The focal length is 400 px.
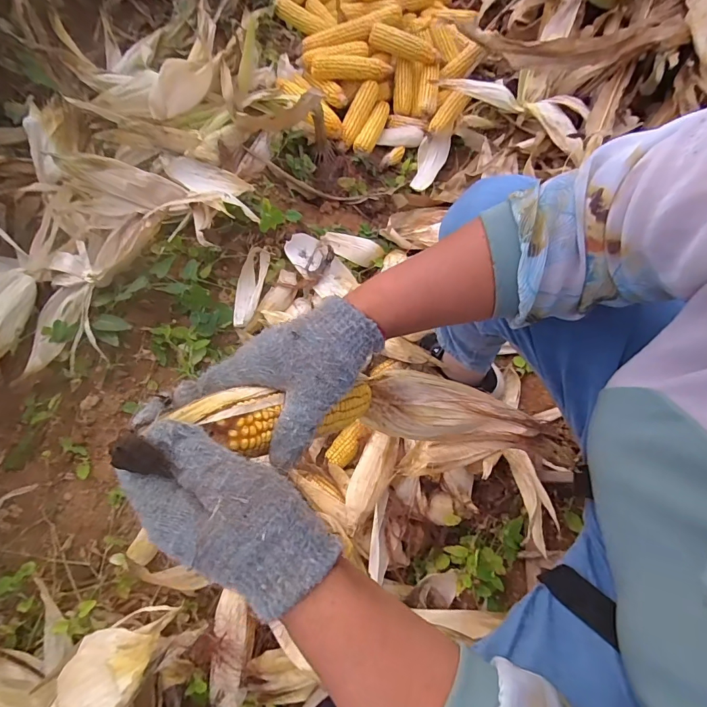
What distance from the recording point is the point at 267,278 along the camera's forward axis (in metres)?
0.82

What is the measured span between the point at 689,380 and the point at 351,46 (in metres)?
1.16

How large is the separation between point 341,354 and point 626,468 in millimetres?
204

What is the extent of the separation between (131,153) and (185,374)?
60.9cm

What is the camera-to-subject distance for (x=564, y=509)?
668 millimetres

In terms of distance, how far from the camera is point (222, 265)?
0.86 meters

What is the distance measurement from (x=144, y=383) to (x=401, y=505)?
0.53 m

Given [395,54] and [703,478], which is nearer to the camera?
[703,478]

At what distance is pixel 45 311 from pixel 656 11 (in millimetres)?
1479

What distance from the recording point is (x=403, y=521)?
676 mm

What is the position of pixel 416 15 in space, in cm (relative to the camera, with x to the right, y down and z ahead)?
(18.0, -96.4, 114.0)

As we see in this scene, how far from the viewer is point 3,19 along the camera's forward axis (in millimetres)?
1107

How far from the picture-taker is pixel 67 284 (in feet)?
2.52

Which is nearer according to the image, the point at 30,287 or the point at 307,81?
the point at 30,287

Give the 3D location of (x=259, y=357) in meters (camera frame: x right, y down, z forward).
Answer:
(-0.069, 0.003, 0.294)

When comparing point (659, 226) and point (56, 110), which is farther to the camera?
point (56, 110)

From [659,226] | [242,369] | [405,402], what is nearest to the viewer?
[659,226]

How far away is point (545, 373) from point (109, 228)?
2.697 ft

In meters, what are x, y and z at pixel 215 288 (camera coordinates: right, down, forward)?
(-0.289, -0.136, 0.838)

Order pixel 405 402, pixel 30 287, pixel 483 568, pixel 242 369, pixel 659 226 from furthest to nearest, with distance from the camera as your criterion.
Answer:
pixel 30 287, pixel 483 568, pixel 405 402, pixel 242 369, pixel 659 226

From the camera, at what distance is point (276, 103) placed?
38.37 inches

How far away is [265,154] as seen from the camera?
95.3cm

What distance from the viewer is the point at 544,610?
36.3 centimetres
